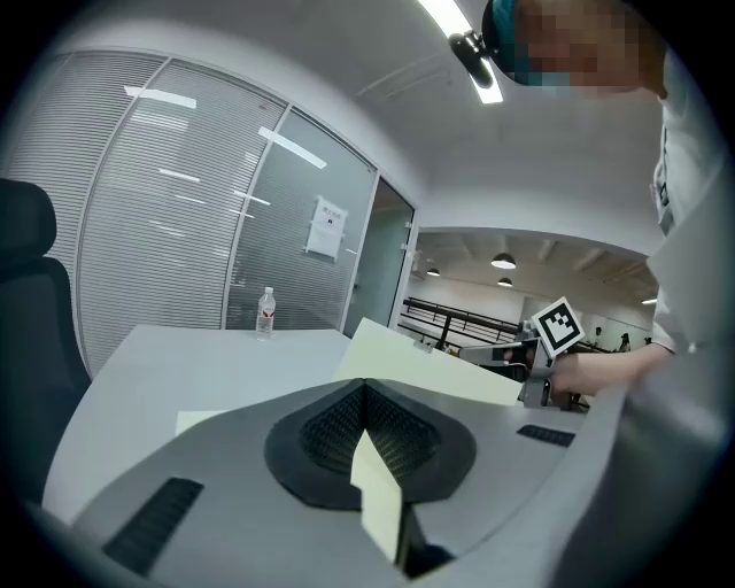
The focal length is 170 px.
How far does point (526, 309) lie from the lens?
164.81 inches

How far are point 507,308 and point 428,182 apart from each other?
4716 millimetres

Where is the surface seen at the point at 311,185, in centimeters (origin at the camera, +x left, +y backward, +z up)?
(38.2, -109.7, 79.9)

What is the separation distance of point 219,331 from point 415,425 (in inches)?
30.82

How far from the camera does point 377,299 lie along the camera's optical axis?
218.0cm

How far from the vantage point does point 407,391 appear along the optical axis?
8.9 cm

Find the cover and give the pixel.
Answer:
(426, 372)

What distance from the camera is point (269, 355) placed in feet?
1.732

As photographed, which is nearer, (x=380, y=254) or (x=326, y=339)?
(x=326, y=339)

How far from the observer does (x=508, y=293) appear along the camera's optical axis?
4.542 metres

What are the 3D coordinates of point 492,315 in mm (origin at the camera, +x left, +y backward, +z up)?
(-4028, -4769, -604)

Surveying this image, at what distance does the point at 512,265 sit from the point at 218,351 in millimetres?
3903

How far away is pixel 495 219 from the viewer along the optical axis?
1.635 m

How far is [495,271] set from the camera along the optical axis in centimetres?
420.1

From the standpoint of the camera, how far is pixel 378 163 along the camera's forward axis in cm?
146.2

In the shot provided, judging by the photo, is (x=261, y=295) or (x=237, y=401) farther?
(x=261, y=295)

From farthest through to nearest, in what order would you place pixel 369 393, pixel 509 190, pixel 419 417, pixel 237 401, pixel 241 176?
pixel 509 190 → pixel 241 176 → pixel 237 401 → pixel 369 393 → pixel 419 417

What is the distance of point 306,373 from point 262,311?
294 millimetres
